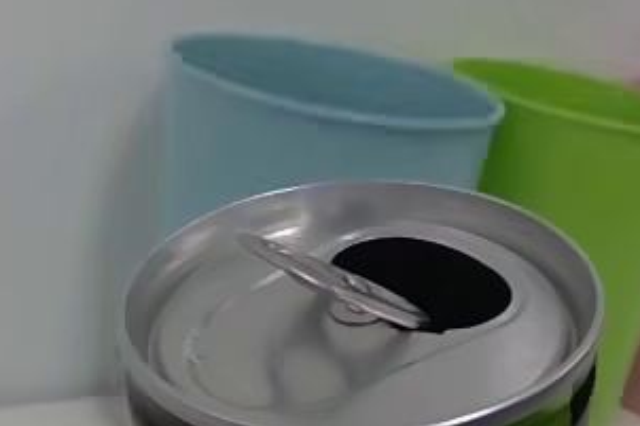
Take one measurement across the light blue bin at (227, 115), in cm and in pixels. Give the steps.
Real size ≈ 14.8 cm
Edge pixels: (164, 134), (490, 134)
Size in the image = 490 - 164 = 326 px
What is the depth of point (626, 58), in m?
0.62
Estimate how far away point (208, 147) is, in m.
0.35
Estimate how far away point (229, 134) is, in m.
0.34
